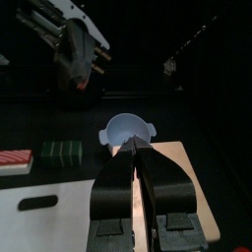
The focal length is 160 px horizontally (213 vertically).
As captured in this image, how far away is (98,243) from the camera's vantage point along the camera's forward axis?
0.214 ft

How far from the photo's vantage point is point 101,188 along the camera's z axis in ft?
0.245

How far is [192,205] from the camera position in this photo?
7.1cm

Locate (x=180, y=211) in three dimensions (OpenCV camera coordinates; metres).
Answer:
(0.026, 0.030, 0.071)

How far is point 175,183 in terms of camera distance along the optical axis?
0.075 m

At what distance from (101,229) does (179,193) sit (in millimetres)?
38

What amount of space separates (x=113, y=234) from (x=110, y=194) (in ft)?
0.042

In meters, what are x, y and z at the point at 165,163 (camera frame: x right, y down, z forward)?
(0.023, 0.017, 0.092)

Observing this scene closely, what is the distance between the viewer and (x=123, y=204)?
7.1 centimetres

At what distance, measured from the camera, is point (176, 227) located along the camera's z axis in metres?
0.069

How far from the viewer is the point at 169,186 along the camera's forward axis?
0.074 metres

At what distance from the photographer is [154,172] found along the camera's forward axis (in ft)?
0.278

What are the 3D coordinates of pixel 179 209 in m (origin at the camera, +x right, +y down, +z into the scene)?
(0.025, 0.029, 0.071)

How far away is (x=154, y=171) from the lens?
8.6 centimetres
